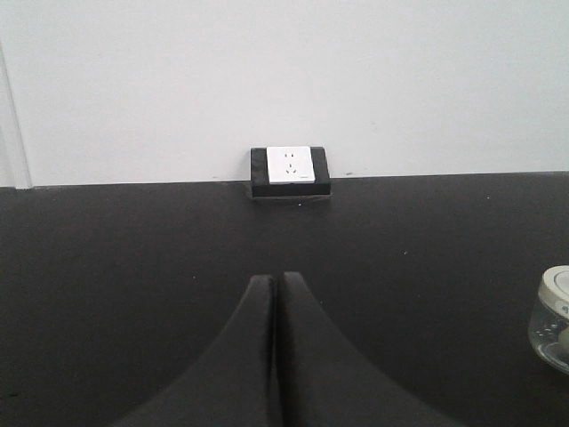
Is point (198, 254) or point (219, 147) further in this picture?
point (219, 147)

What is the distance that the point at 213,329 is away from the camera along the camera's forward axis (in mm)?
478

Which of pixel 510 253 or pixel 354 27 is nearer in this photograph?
pixel 510 253

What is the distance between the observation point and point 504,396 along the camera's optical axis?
39.6cm

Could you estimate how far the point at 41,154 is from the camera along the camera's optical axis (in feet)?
2.743

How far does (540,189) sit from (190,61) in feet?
2.281

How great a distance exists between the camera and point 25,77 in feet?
2.558

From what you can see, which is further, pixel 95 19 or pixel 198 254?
pixel 95 19

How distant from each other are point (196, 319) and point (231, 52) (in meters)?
0.496

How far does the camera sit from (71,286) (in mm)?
553

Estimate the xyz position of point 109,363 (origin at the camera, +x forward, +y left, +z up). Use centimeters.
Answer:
(43.3, 16.2, -16.6)

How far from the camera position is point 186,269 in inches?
23.20

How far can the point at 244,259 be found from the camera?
611 millimetres

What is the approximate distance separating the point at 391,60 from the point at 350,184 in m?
0.244

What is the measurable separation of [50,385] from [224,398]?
424mm

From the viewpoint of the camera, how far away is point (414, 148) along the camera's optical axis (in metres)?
0.893

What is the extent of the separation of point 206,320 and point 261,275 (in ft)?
0.350

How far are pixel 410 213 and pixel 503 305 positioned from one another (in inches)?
9.80

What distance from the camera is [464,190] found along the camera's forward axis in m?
0.834

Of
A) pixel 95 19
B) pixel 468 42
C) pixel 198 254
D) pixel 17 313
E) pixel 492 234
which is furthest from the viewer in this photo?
pixel 468 42

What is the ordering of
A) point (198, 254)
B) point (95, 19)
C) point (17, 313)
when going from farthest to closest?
point (95, 19) → point (198, 254) → point (17, 313)

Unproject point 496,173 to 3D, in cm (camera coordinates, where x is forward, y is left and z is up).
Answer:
(92.5, -46.2, 4.4)

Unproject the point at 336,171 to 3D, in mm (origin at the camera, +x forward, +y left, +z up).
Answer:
(899, -126, 46)
